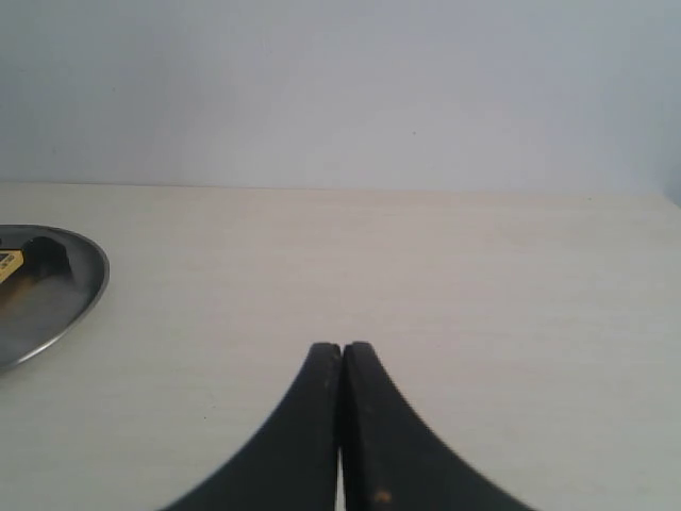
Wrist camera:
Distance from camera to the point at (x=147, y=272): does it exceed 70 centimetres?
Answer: no
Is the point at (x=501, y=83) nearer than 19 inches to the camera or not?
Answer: no
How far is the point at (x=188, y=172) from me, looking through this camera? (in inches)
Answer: About 27.2 inches.
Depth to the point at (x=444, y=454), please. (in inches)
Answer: Somewhere near 2.9 inches.
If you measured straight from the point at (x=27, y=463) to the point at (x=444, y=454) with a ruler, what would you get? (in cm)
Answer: It comes to 33.8 centimetres.
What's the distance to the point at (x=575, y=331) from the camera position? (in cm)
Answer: About 45.0 centimetres from the camera.
